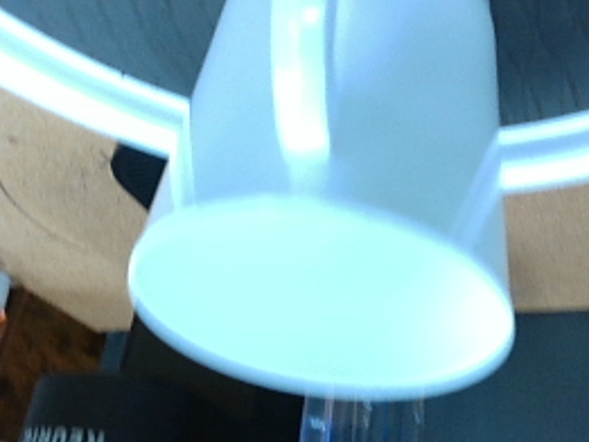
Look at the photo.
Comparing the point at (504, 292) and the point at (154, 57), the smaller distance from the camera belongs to the point at (504, 292).
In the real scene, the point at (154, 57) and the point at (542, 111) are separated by 11.2 cm, point to point.
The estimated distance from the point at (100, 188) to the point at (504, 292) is 55.0 cm.
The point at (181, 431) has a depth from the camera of 40.5 cm.
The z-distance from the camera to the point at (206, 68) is 14.2 cm.
